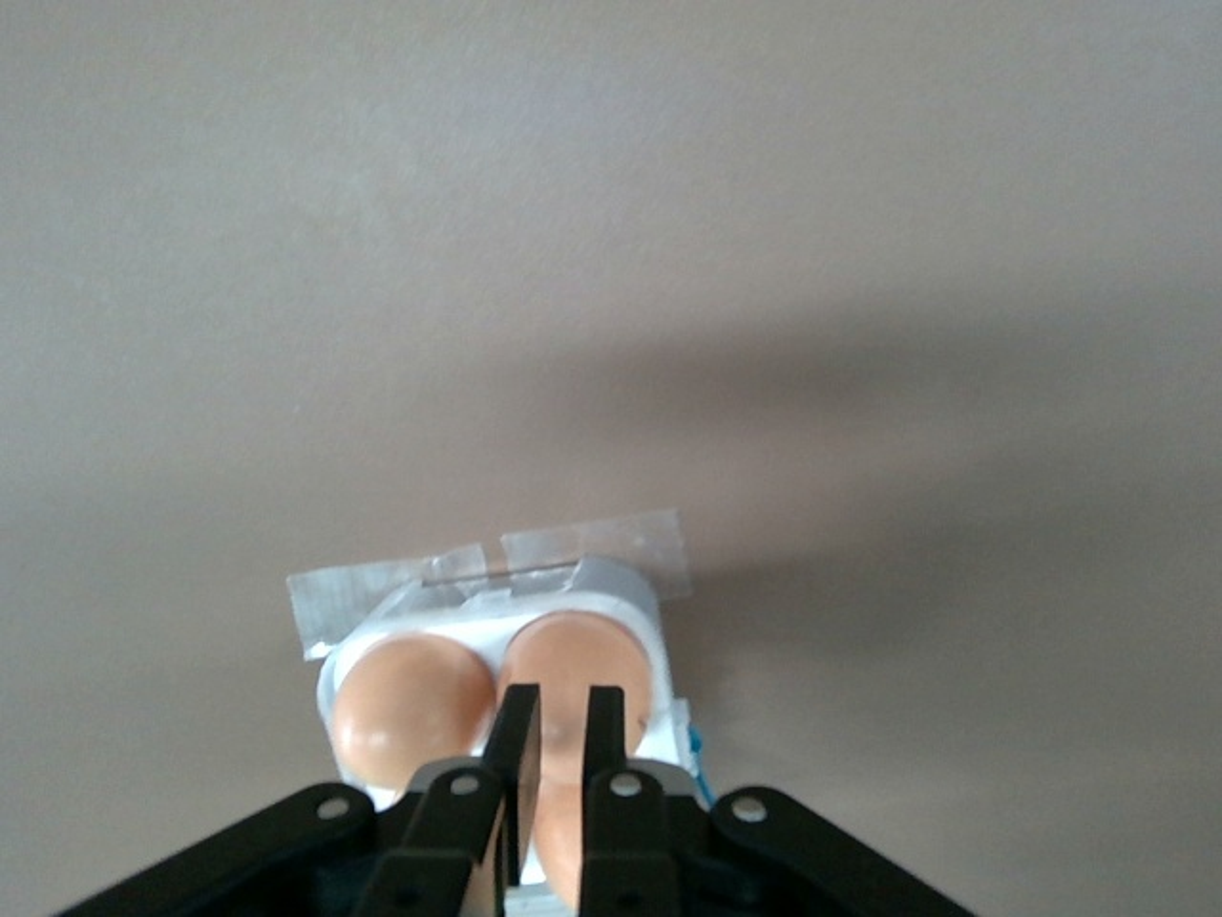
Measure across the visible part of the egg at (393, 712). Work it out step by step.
Actual size ≈ 4.1 cm
Edges: (333, 744), (486, 665)
Size in the image = √((486 − 333)² + (744 − 665)²) = 172 px
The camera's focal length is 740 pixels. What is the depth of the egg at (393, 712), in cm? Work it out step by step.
Depth = focal length × actual size / size in the image = 740 × 4.1 / 172 = 17.6 cm
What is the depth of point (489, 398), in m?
0.224
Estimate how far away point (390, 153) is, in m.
0.208
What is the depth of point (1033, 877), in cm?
25.5
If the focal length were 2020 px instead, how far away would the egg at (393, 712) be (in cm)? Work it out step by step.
Depth = focal length × actual size / size in the image = 2020 × 4.1 / 172 = 48.2 cm
